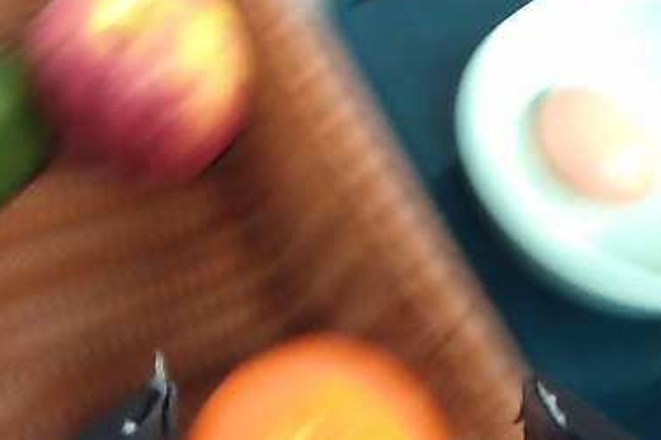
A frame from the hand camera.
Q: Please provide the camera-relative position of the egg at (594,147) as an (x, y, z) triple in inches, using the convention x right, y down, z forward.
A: 4.0, -1.1, 13.7
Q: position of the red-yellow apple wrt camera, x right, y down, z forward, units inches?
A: -2.8, -2.0, 10.4
